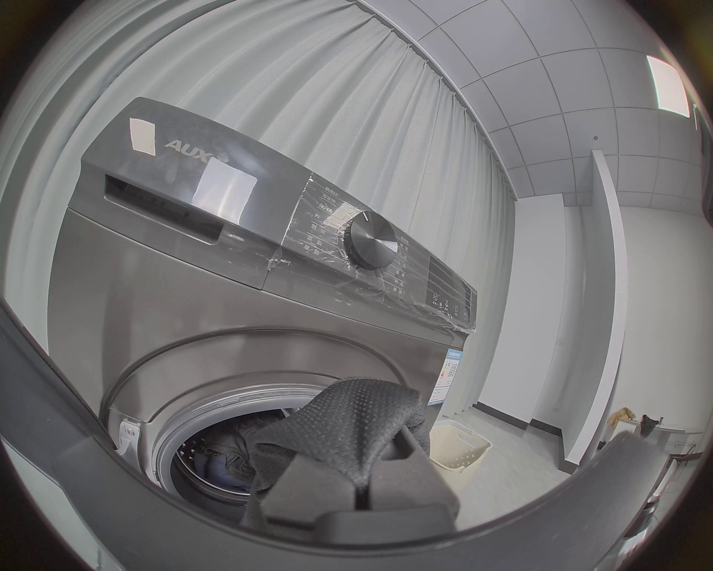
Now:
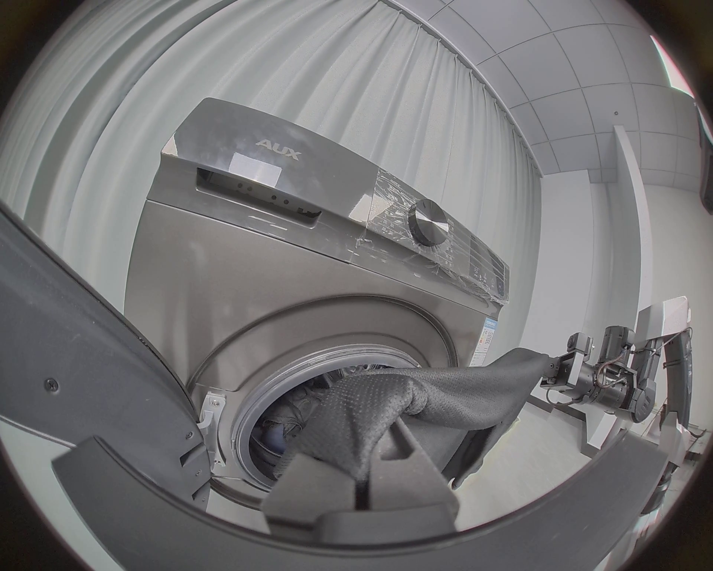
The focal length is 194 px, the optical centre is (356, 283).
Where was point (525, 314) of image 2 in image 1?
[497, 334]
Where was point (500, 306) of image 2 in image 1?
[466, 335]
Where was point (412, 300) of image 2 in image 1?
[349, 334]
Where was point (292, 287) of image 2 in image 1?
[191, 315]
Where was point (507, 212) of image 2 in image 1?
[480, 233]
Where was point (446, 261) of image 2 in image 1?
[394, 287]
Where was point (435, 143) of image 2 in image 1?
[410, 161]
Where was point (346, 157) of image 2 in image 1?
[270, 159]
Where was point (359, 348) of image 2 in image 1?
[281, 390]
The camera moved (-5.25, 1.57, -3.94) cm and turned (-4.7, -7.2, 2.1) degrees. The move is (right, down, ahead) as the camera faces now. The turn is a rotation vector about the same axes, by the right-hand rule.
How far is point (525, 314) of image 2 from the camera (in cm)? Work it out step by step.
Same point in image 1: (497, 334)
Lens distortion: too large to triangulate
Depth by eye ≈ 167.0 cm
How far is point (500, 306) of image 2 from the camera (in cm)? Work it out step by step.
Same point in image 1: (466, 335)
Lens distortion: too large to triangulate
Depth by eye ≈ 35.4 cm
